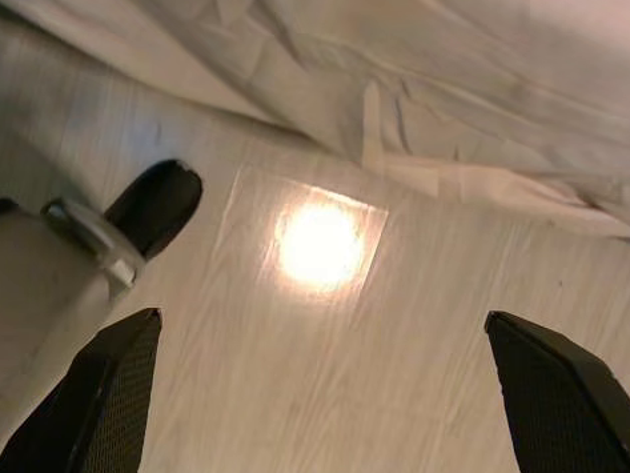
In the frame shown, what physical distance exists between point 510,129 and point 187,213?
404 mm

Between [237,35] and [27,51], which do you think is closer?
[237,35]

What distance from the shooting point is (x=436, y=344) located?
71.5 centimetres

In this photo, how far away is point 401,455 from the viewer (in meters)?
0.738

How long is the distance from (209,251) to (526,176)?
1.237ft

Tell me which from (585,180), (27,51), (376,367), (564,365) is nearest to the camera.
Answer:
(564,365)

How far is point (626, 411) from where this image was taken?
80mm

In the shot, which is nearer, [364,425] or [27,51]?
[27,51]

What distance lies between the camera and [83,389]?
7.7cm

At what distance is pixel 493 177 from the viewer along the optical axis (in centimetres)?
36.8

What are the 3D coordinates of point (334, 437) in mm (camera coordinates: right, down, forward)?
(26, 269, 712)

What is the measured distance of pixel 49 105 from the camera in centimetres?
55.9

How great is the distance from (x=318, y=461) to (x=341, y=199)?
1.169 feet

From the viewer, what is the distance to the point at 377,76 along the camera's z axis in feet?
0.864

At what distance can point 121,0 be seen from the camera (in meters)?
0.260

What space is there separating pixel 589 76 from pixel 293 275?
463 mm

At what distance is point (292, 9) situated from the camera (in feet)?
0.740

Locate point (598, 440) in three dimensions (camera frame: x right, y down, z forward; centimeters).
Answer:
(4.0, 2.9, 7.7)

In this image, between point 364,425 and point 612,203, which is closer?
point 612,203

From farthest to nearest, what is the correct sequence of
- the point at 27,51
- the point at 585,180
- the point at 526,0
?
the point at 27,51
the point at 585,180
the point at 526,0

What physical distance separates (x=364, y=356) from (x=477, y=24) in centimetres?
53.7

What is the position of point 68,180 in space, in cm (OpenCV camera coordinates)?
(-27.2, -6.2, 57.5)

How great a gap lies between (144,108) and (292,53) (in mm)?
369
